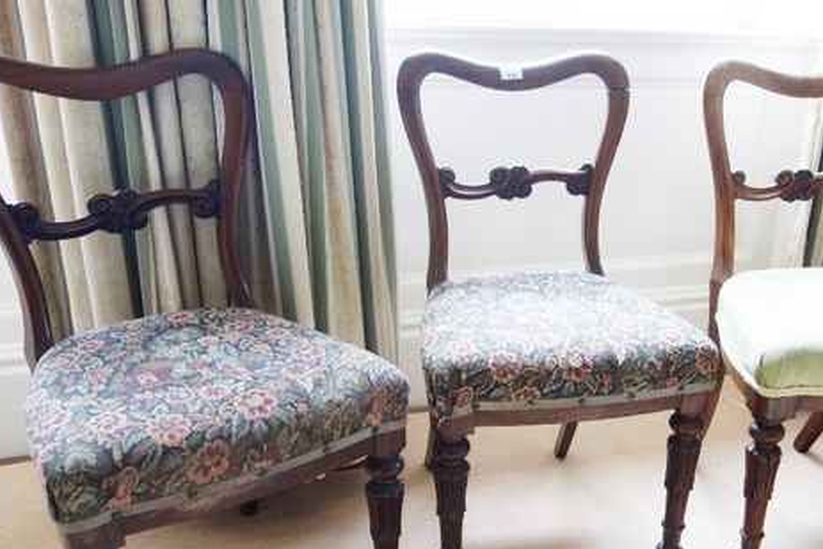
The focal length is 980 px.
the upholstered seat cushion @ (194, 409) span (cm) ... 47.4
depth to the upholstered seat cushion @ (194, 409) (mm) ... 1202
